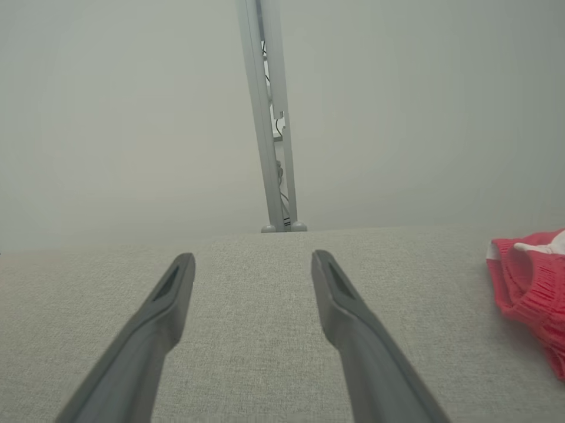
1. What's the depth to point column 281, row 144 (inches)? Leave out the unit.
25.4
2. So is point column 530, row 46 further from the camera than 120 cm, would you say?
No.
